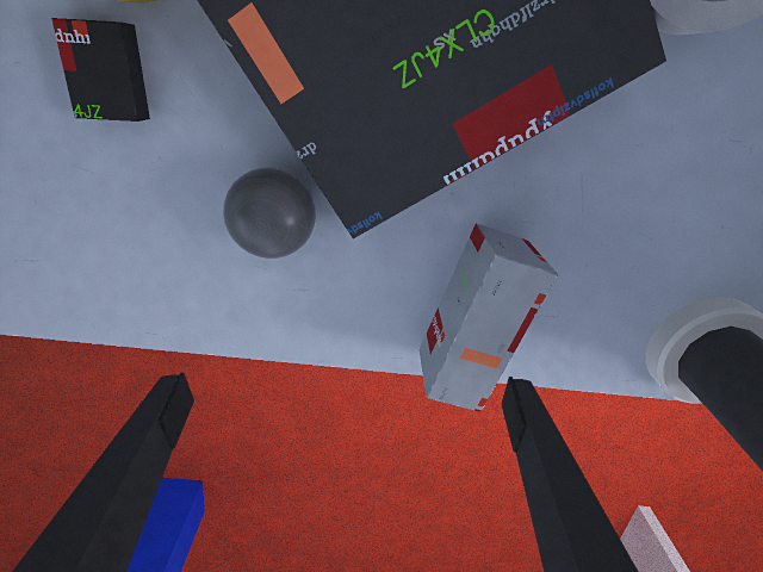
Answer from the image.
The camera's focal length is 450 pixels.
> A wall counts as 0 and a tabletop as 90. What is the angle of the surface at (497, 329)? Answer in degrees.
90
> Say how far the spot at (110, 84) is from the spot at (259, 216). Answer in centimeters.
12
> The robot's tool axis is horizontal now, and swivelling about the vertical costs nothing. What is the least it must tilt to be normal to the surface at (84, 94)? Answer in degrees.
90
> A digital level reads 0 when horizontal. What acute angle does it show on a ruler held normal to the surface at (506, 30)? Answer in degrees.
90
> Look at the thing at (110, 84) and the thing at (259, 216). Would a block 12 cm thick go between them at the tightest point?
No.
